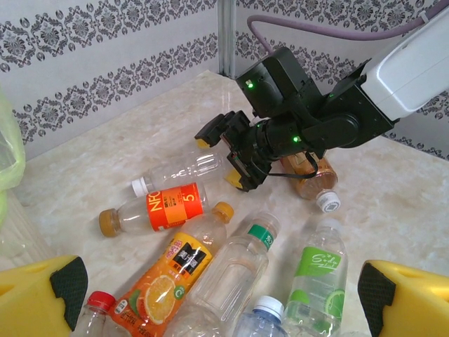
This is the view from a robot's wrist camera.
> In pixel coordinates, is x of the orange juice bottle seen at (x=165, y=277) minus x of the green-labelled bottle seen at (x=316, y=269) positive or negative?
negative
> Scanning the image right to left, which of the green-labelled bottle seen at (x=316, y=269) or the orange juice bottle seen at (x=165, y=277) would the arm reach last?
the orange juice bottle
